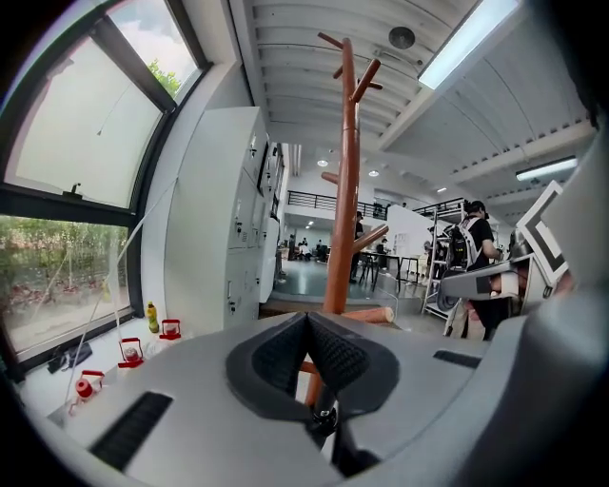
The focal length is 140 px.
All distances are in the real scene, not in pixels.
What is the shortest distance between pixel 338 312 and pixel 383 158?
2.742 meters

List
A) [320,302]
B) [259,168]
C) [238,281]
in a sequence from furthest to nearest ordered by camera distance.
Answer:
[320,302], [259,168], [238,281]

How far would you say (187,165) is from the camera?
641 mm

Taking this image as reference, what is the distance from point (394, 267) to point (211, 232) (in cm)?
573.5

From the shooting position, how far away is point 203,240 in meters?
0.645

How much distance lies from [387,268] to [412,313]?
3.020 meters

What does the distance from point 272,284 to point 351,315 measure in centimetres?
206.9

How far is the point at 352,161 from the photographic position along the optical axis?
20.0 cm

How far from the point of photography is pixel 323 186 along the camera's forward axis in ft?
18.858

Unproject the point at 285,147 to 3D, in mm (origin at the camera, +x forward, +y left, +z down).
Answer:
(5003, 722, -3707)

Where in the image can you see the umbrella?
(328, 429)

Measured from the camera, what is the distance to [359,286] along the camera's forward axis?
275.7 cm

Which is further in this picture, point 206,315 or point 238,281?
point 238,281

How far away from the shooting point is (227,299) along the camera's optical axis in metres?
0.701

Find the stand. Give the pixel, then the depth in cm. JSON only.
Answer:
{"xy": [344, 191], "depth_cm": 20.0}

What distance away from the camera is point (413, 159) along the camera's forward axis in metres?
2.017

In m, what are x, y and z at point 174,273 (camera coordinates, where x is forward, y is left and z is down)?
(0.627, 0.718, 0.172)

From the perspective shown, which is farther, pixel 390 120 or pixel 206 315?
pixel 390 120

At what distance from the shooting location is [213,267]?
2.127 feet
